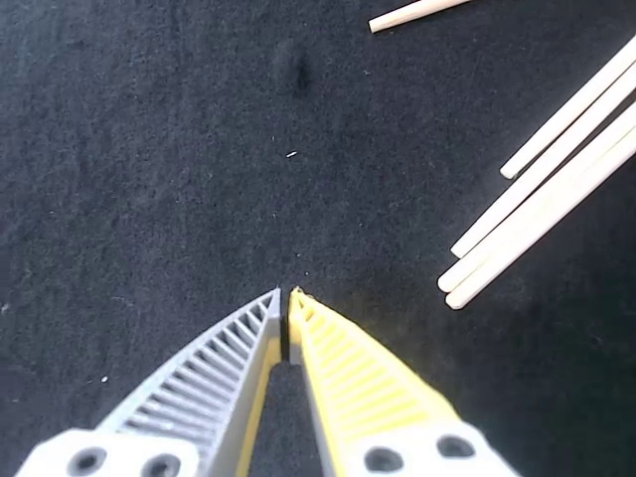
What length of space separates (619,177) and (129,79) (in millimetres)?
200

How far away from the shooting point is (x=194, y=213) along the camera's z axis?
0.594 feet

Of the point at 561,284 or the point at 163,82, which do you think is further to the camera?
the point at 163,82

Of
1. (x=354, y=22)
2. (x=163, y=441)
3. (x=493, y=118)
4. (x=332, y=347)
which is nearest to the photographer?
(x=163, y=441)

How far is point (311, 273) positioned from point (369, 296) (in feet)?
0.072

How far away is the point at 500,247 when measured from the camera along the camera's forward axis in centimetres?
14.2

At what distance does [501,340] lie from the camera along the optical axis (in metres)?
0.138

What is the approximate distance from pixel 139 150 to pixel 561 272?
16.9cm

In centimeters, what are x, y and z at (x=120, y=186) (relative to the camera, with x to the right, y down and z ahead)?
(-8.0, -2.0, 19.5)

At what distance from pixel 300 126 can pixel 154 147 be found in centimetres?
6.6

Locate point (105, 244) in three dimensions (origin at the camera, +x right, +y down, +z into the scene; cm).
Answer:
(-8.4, 0.5, 18.9)

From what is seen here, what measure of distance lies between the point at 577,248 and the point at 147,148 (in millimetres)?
168

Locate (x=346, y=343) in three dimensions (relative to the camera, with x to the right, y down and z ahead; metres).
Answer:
(0.009, 0.026, 0.108)

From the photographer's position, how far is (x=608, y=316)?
5.21 inches

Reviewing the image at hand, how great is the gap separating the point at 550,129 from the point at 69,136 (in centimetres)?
20.1

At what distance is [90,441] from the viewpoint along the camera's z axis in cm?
7.6

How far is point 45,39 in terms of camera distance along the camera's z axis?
0.770 feet

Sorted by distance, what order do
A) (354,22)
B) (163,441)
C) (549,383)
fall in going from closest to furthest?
(163,441) < (549,383) < (354,22)

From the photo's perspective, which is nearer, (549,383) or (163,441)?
(163,441)

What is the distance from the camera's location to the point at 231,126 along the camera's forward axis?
18.7 centimetres

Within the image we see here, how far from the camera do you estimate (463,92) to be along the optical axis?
0.536ft

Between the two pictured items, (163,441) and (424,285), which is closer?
(163,441)

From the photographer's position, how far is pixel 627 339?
5.10 inches
